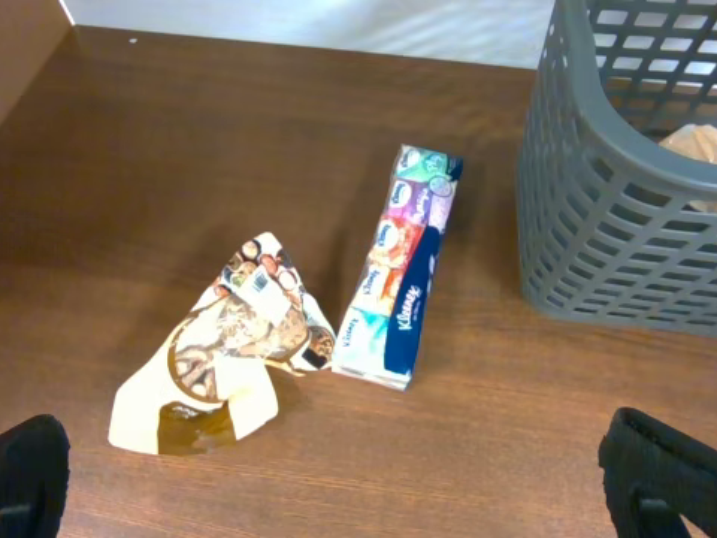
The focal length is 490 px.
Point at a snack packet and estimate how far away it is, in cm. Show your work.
Position in the image: (194, 401)
Edge pixels: (157, 453), (302, 284)
Size in the image = sqrt((302 - 157)^2 + (453 - 284)^2) = 223 px
Actual size: about 19.3 cm
Depth = focal length * actual size / size in the image = 490 * 19.3 / 223 = 42.4 cm
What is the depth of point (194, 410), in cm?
42.4
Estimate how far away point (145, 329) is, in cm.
50.2
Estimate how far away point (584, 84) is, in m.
0.276
